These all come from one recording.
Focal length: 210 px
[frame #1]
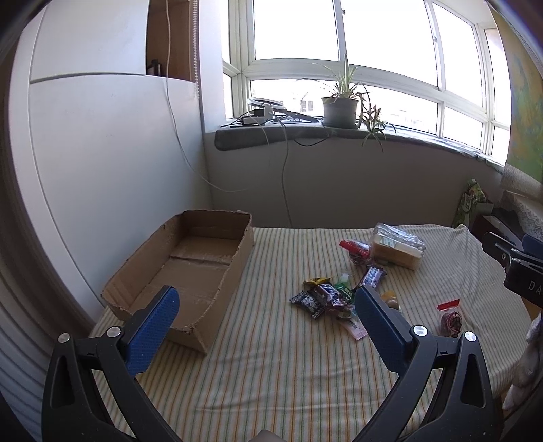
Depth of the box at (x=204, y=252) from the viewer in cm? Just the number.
39.3
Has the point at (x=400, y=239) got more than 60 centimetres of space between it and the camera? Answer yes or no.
No
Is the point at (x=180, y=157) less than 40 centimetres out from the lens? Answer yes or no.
No
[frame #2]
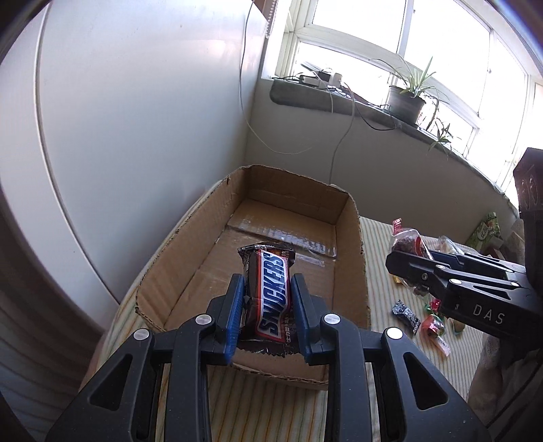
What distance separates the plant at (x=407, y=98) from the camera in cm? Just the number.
48.5
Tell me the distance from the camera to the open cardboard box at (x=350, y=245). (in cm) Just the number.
23.9
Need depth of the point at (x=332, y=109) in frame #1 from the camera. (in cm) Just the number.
65.0
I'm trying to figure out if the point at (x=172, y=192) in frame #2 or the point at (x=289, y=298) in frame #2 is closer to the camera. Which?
point at (x=289, y=298) in frame #2
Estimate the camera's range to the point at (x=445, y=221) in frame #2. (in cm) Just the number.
68.4
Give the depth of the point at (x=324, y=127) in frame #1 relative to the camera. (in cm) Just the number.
65.6
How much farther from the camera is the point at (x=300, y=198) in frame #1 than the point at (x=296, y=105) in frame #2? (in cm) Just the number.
21.6
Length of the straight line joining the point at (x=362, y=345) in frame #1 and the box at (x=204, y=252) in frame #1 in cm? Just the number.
31.8
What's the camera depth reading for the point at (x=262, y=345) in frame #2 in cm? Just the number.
9.3
